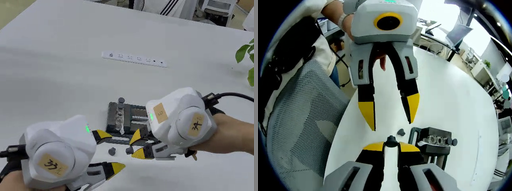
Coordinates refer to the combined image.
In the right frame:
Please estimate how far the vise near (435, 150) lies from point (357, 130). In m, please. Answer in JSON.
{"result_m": 0.191}
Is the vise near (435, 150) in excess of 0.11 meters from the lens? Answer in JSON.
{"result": true}
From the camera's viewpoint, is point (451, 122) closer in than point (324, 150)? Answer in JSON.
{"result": false}
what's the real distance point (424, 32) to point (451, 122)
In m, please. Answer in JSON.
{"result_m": 0.624}
